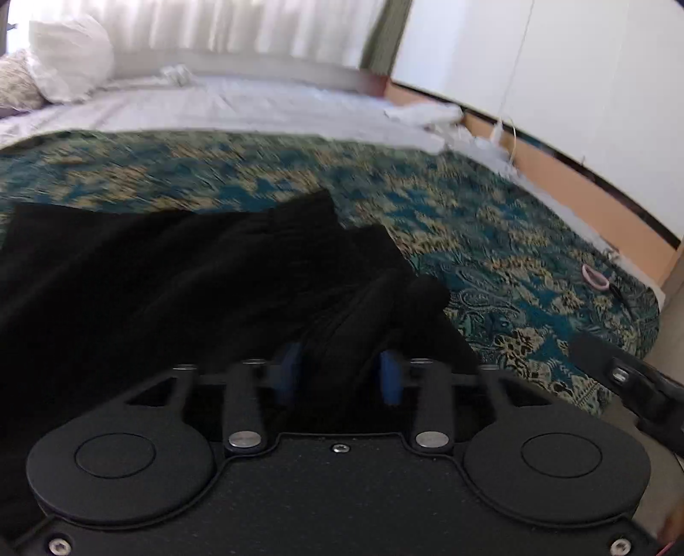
<question>What's the 3D distance the spot at pixel (239, 301) to the spot at pixel (153, 48)? Use mm.</question>
<answer>1626 mm</answer>
<question>What depth does the camera see the spot at pixel (239, 301) at? Use mm.</question>
<answer>170 mm</answer>
<question>Could you estimate how much farther the spot at pixel (266, 185) is from the camera than the spot at pixel (550, 319)? Use mm.</question>
<answer>94 mm</answer>
<question>need distance the spot at pixel (550, 319) to the spot at pixel (497, 91)
Use mm.</question>
<answer>1029 mm</answer>
<question>By what amount is the spot at pixel (497, 91) deeper than the spot at pixel (593, 273)? Use mm.</question>
<answer>558 mm</answer>
<question>Under 2000 mm from the camera, the spot at pixel (334, 30)? Return a boolean.</question>
<answer>true</answer>
